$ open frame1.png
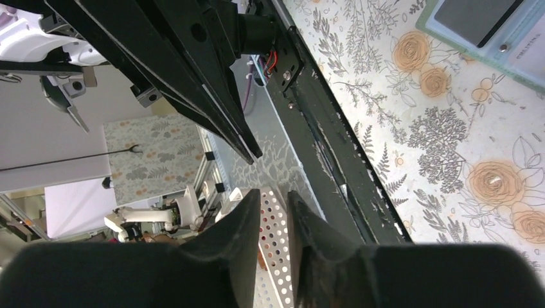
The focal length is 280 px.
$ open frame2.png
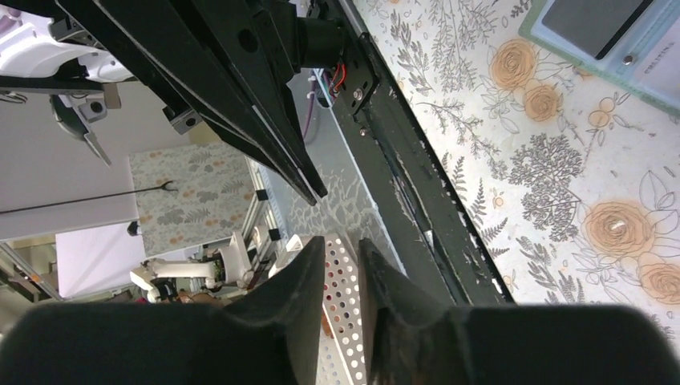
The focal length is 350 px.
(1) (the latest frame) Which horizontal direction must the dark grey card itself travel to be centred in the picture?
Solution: left
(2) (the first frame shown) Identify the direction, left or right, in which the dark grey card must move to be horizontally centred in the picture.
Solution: left
